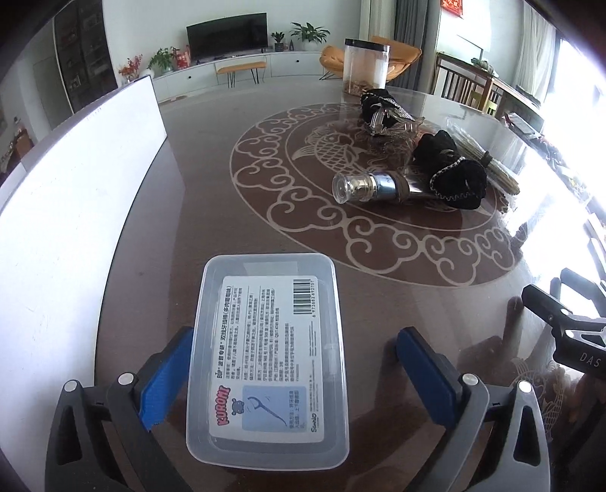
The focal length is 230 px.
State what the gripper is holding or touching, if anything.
The gripper doesn't appear to be holding anything; its open jaws are on either side of a clear plastic box.
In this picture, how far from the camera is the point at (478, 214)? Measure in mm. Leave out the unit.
172
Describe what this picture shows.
A gripper with blue pads is positioned around a labelled, clear plastic box on a glossy brown table, with other items on the table and a living area with a TV in the background.
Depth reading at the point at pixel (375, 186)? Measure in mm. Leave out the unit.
147
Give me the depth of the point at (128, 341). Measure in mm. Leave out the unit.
109
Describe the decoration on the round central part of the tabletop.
pale swirling scrolls and a fish-like design
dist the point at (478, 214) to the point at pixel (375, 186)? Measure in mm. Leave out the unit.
125
